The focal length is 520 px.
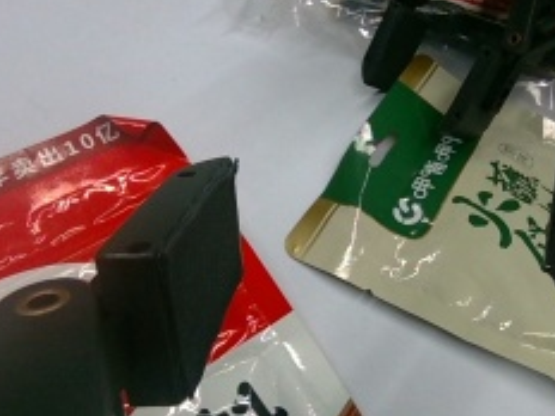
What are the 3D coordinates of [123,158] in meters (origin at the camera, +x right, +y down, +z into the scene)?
(-0.055, -0.018, 0.202)

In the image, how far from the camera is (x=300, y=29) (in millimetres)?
285

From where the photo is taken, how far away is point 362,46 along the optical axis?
0.903 feet

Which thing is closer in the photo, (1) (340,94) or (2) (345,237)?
(2) (345,237)

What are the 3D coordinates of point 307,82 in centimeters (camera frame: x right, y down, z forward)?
(1.6, -6.3, 26.3)

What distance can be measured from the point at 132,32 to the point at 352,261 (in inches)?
6.85

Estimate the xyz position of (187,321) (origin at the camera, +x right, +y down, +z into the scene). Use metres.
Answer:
(-0.014, 0.018, 0.084)

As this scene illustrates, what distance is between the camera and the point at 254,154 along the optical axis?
23.2cm

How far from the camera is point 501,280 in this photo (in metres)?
0.183

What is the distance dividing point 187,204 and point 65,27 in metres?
0.233

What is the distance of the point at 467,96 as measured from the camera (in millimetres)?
206

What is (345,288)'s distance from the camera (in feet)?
0.630

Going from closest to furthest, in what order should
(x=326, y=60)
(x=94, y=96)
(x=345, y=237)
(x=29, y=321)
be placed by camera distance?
(x=29, y=321), (x=345, y=237), (x=94, y=96), (x=326, y=60)

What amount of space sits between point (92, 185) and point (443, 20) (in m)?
0.189

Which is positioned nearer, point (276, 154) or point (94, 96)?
point (276, 154)

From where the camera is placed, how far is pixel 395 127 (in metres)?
0.232

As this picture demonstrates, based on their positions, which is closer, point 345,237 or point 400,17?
point 345,237

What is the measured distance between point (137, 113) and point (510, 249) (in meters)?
0.172

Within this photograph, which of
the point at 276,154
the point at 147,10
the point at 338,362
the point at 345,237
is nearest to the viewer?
the point at 338,362

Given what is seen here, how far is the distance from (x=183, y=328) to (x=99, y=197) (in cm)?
12.4

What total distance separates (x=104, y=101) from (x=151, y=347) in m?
0.194

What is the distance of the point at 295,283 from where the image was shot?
0.193 meters

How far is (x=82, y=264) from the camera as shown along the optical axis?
18.2 centimetres
